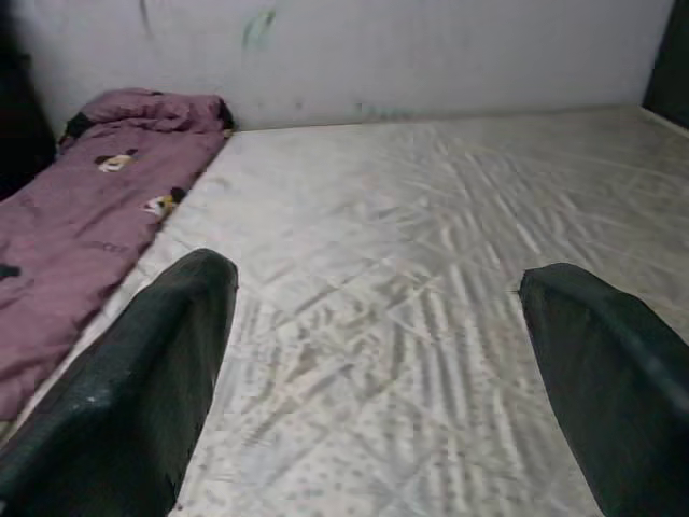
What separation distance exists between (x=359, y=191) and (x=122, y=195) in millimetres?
530

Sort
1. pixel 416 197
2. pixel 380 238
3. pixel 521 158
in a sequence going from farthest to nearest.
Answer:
pixel 521 158, pixel 416 197, pixel 380 238

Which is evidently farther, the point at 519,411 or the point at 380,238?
the point at 380,238

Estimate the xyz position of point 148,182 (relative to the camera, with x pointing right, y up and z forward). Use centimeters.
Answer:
(-46.3, 16.6, 101.6)

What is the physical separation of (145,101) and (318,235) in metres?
0.79

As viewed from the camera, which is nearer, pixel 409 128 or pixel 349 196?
pixel 349 196

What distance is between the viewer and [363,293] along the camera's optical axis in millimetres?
693

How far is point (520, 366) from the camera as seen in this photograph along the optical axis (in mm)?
557

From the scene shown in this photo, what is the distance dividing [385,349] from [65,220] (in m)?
0.75

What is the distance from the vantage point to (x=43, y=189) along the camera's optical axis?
3.394ft

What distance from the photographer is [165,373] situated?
0.06 meters

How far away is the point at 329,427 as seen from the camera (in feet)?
1.66

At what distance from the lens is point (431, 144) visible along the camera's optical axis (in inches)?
45.93

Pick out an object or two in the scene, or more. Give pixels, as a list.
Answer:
- wall [431,55]

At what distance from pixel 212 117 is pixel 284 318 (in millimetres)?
801

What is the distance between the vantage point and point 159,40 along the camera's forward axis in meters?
1.24

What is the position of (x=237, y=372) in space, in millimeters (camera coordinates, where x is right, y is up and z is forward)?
(-145, -157, 581)

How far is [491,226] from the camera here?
0.82 meters
